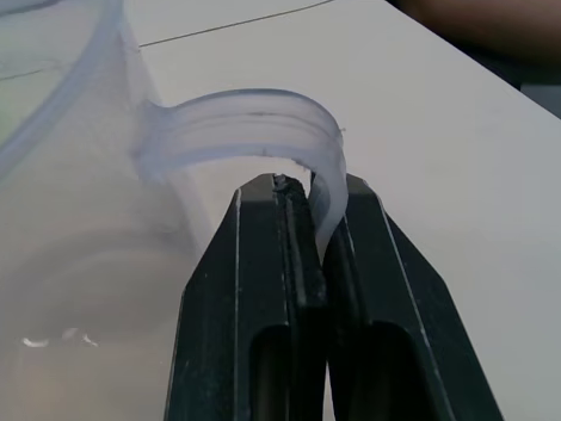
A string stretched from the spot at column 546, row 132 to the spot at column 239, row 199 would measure 191 mm.
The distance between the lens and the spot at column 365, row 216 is 70 mm.
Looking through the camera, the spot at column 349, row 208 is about 71 mm away.
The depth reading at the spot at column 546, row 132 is 211 mm.
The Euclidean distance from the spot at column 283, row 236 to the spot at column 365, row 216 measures 13 mm.
